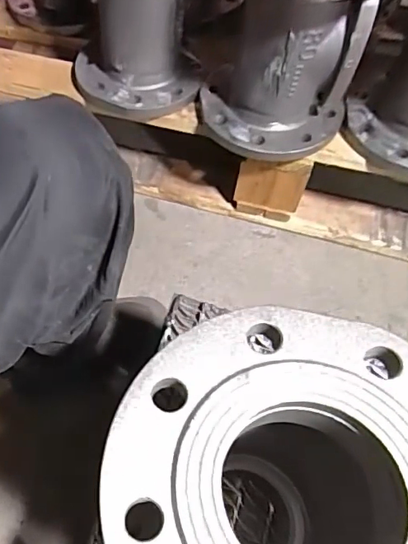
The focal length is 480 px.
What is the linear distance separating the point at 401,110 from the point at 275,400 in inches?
21.13

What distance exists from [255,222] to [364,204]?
0.179 metres

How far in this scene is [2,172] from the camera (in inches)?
10.31

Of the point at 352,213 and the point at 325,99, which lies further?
the point at 352,213

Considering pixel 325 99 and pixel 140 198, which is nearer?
pixel 325 99

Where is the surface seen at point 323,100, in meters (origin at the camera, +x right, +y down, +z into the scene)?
(0.145, -0.216, 0.685)

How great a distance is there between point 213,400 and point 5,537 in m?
0.483

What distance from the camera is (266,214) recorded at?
2.681 feet

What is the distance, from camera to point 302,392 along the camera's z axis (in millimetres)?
252

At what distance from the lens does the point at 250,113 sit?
2.225 ft

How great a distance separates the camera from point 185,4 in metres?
0.665

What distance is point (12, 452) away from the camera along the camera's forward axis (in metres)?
0.607

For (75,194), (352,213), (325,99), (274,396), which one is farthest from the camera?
(352,213)

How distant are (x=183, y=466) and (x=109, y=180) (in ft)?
0.556

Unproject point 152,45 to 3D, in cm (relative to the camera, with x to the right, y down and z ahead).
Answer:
(-7.5, -29.6, 67.4)

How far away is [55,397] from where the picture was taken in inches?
25.69

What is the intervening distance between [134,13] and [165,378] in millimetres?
531

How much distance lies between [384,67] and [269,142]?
0.218 metres

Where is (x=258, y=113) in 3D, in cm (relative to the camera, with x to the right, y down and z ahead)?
(6.2, -20.1, 67.3)

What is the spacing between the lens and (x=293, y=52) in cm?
59.7

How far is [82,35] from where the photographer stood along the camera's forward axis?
80.1 cm

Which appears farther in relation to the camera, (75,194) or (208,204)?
(208,204)

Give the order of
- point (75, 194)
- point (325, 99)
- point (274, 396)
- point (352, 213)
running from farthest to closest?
point (352, 213), point (325, 99), point (75, 194), point (274, 396)
